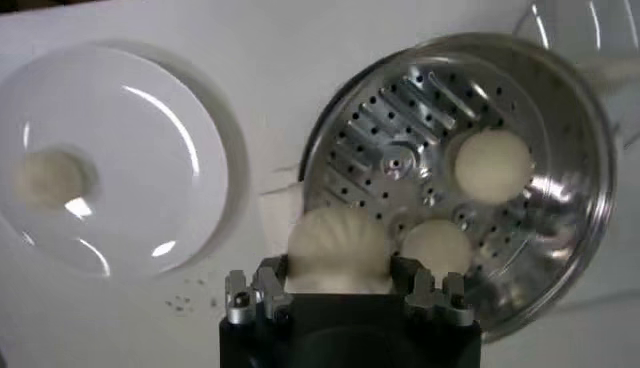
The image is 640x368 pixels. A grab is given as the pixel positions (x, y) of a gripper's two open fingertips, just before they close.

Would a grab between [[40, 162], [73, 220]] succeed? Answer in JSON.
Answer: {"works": false, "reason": "finger_hits_object"}

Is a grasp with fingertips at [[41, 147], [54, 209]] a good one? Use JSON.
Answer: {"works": true}

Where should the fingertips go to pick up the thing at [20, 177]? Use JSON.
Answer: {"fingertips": [[24, 150], [62, 209]]}

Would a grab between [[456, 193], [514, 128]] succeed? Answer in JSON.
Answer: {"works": true}

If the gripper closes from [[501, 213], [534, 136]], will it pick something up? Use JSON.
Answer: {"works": false, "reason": "slips"}

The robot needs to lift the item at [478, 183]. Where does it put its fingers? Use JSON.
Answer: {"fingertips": [[470, 203], [505, 124]]}

